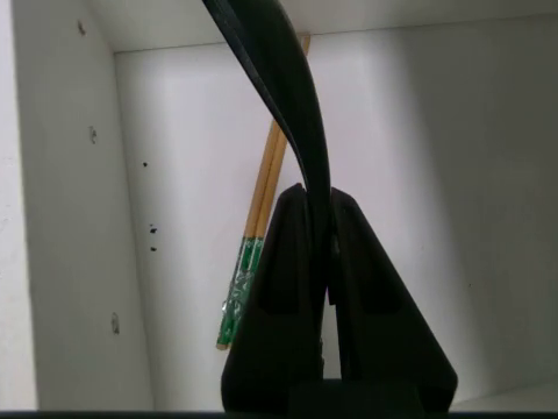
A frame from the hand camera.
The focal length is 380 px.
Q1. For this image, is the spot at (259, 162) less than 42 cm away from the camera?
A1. yes

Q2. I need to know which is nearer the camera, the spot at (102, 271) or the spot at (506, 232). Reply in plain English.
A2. It looks like the spot at (102, 271) is nearer.

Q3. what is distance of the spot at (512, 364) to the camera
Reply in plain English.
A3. 26.4 cm from the camera.

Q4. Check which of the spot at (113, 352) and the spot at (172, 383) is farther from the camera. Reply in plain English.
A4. The spot at (172, 383) is further away.

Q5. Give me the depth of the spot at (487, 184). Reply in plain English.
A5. I'd estimate 28.4 cm.

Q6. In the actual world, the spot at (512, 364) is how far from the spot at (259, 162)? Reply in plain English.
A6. Estimated: 23.2 cm.

